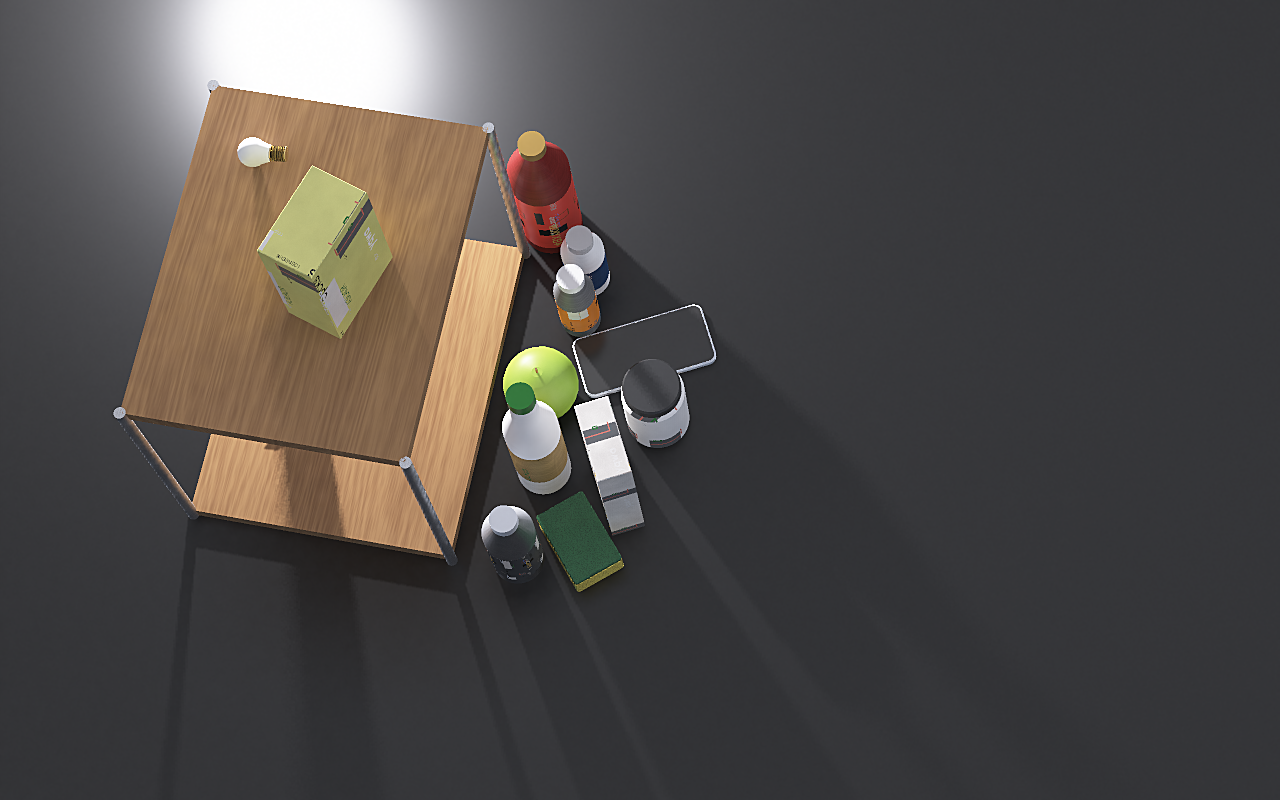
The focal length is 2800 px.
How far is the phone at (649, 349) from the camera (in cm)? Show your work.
Actual size: about 15.1 cm
Endpoints: (579, 370), (708, 332)
Size in the image = sqrt((708 - 579)^2 + (370 - 332)^2) = 134 px
Distance = focal length * actual size / size in the image = 2800 * 15.1 / 134 = 315.5 cm
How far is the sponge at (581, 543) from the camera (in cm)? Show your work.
Actual size: about 9.6 cm
Endpoints: (558, 504), (602, 578)
Size in the image = sqrt((602 - 558)^2 + (578 - 504)^2) = 86 px
Distance = focal length * actual size / size in the image = 2800 * 9.6 / 86 = 312.6 cm
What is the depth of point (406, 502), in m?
3.08
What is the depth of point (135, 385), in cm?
281.4
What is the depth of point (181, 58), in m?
3.31
